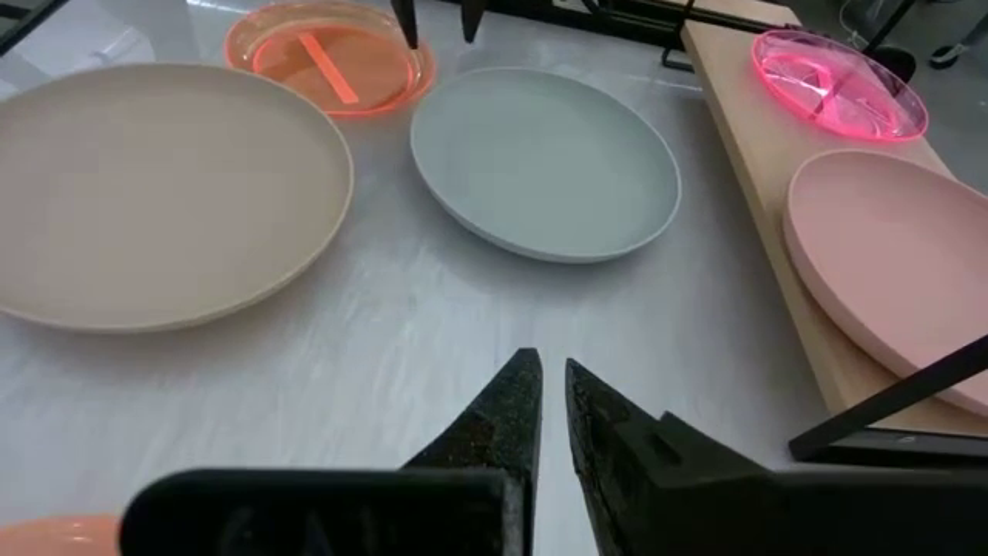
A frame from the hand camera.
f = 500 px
Q1. How far must the end effector travel sideways and vertically to aim directly at the beige plate @ (176, 175)?
[A] left: 19.8 centimetres / up: 1.1 centimetres
[B] right: 19.8 centimetres / up: 1.1 centimetres
A1. [A] left: 19.8 centimetres / up: 1.1 centimetres

Q2. Q: how far are the fingertips from the pale pink plate @ (886, 223)?
[A] 24.1 centimetres
[B] 17.0 centimetres
[C] 48.5 centimetres
[D] 34.2 centimetres
A2. [D] 34.2 centimetres

Q3. Horizontal and vertical move so the jaws point at the orange plate @ (328, 47)?
[A] right: 14.6 centimetres / down: 9.1 centimetres
[B] left: 14.6 centimetres / down: 9.1 centimetres
[C] left: 14.6 centimetres / up: 9.1 centimetres
[D] right: 14.6 centimetres / up: 9.1 centimetres
A3. [C] left: 14.6 centimetres / up: 9.1 centimetres

Q4. Along the approach axis only, how far from the fingertips to the orange plate @ (328, 47)?
[A] 34.7 centimetres
[B] 71.0 centimetres
A4. [A] 34.7 centimetres

Q5. By how much should the gripper move forward to bring its tips level with the beige plate @ (176, 175)?
[A] 20.0 centimetres
[B] 60.6 centimetres
[C] 105.7 centimetres
[D] 34.8 centimetres
A5. [A] 20.0 centimetres

